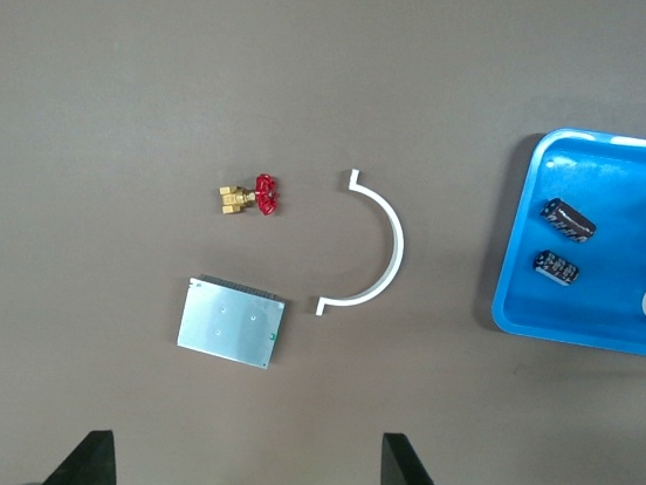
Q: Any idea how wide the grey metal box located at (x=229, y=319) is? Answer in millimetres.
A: 130mm
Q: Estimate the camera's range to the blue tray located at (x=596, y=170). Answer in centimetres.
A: 57.4cm
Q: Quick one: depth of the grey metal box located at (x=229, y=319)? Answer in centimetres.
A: 61.4cm
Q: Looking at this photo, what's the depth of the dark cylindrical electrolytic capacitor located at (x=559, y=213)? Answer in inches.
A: 22.0in
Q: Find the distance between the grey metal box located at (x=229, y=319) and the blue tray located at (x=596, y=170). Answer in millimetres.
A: 511mm
